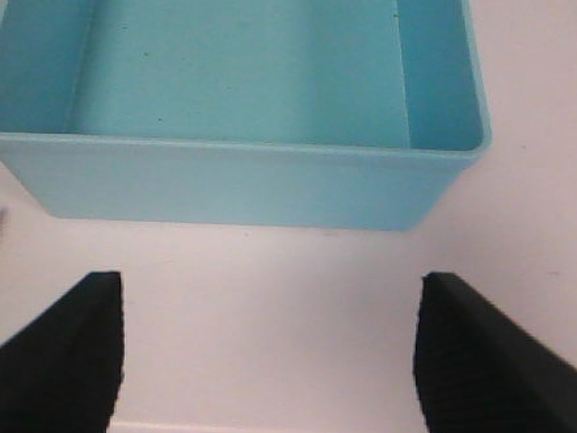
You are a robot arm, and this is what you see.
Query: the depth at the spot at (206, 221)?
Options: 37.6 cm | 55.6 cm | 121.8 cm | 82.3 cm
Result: 37.6 cm
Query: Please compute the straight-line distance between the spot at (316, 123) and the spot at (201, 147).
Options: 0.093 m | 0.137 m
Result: 0.137 m
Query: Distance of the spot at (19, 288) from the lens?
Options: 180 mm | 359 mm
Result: 359 mm
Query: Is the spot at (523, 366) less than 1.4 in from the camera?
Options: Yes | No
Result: No
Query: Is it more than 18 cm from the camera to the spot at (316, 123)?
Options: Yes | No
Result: Yes
